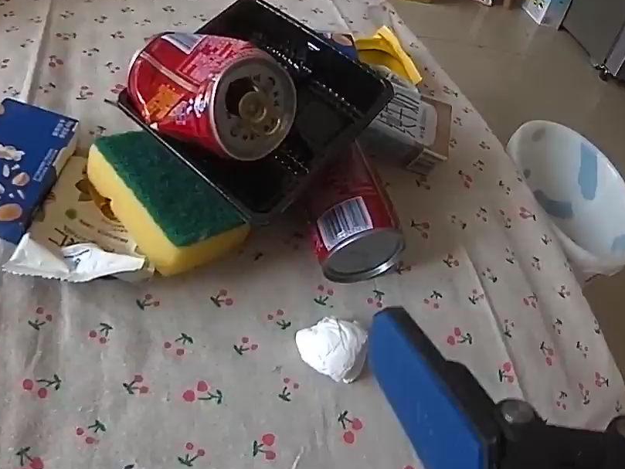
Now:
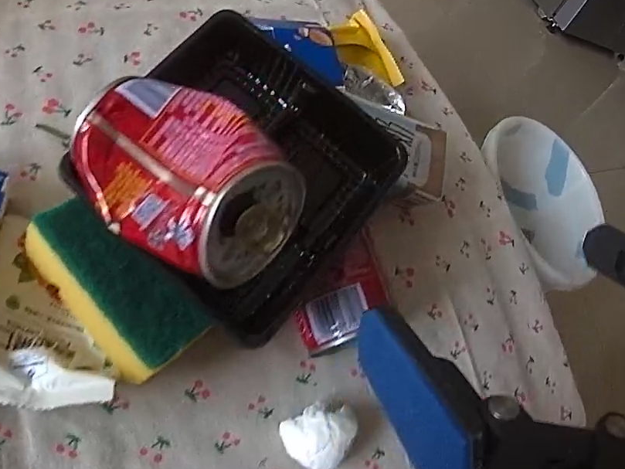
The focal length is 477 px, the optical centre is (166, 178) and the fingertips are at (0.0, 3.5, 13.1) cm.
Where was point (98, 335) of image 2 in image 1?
[136, 230]
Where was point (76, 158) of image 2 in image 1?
[129, 85]
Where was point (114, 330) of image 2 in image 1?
[148, 215]
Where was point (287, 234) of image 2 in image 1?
[286, 127]
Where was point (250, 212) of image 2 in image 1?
[250, 97]
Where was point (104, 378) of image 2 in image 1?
[137, 258]
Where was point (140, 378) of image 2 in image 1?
[168, 266]
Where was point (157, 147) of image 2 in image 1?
[189, 72]
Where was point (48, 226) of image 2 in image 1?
[106, 145]
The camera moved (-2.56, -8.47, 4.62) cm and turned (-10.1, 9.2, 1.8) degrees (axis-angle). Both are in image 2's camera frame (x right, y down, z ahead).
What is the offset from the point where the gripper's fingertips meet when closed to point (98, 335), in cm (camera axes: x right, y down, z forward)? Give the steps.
In image 1: (136, 230)
Lens distortion: small
Without the rotation = (136, 230) rotated by (10.1, -9.2, -1.8) degrees = (58, 148)
Shift in y = 148 - 335 = -187 px
Pixels from centre = 148 - 178 = -30 px
Depth = (focal length * move down - pixels from centre * move ahead) / shift = (477 * (-8.47) - (-30) * 4.62) / (-187) = (-4040.19 - (-138.6)) / (-187) = -3901.59 / (-187) = 20.9 cm
Right of the camera ~ -3.1 cm
Down from the camera ~ 7.2 cm
Offset = (right, down, depth) - fingertips = (-3.1, 7.2, 20.9) - (0.0, 3.5, 13.1) = (-3.1, 3.7, 7.8) cm
Between the fingers? no
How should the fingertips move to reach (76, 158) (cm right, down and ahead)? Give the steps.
In image 1: (129, 85)
Lens distortion: small
Without the rotation = (129, 85) rotated by (10.1, -9.2, -1.8) degrees = (41, -8)
Shift in y = -8 - 158 = -166 px
Pixels from centre = -8 - 178 = -186 px
Depth = (focal length * move down - pixels from centre * move ahead) / shift = (477 * (-8.47) - (-186) * 4.62) / (-166) = (-4040.19 - (-859.32)) / (-166) = -3180.87 / (-166) = 19.2 cm
Right of the camera = (x - centre x) * depth / focal length = (76 - 166) * 19.2 / 477 = -3.6 cm
Down from the camera = (y - centre y) * depth / focal length = (158 - 178) * 19.2 / 477 = -0.8 cm
Offset = (right, down, depth) - fingertips = (-3.6, -0.8, 19.2) - (0.0, 3.5, 13.1) = (-3.6, -4.3, 6.1) cm
Between the fingers? no
